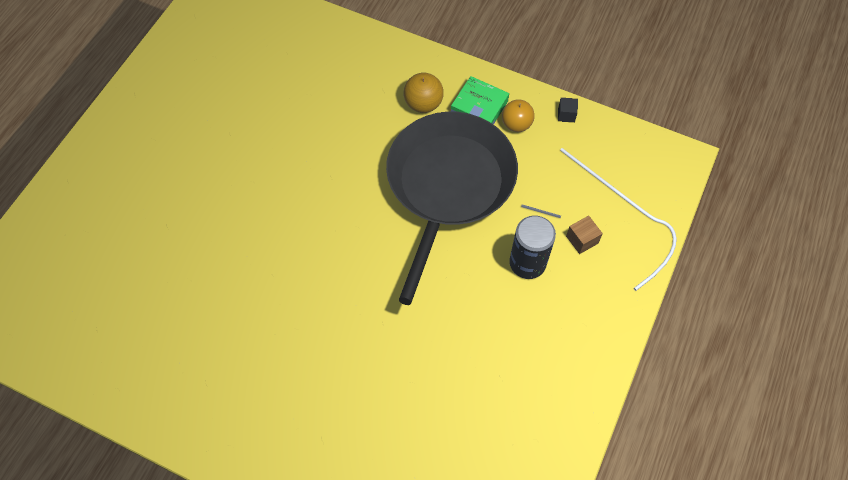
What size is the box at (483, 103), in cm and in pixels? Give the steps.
Actual span ≈ 8.8 cm
Opposite edges: (460, 93), (501, 111)
Span in pixels = √((501 − 460)² + (111 − 93)²) = 45 px
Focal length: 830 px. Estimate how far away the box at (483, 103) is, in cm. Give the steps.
Depth = focal length × actual span ÷ span in pixels = 830 × 8.8 ÷ 45 = 162.3 cm
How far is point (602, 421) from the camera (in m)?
1.35
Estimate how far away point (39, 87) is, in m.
2.42
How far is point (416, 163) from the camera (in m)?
1.57
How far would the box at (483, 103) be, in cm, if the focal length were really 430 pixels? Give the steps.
Depth = focal length × actual span ÷ span in pixels = 430 × 8.8 ÷ 45 = 84.1 cm
